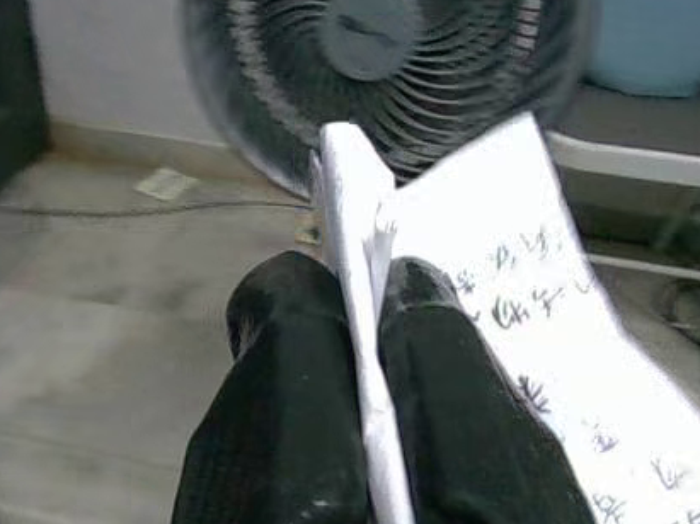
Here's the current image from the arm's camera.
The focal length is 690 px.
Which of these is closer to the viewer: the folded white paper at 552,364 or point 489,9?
The folded white paper at 552,364.

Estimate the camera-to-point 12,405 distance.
97.0 cm.

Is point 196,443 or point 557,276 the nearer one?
Point 196,443.

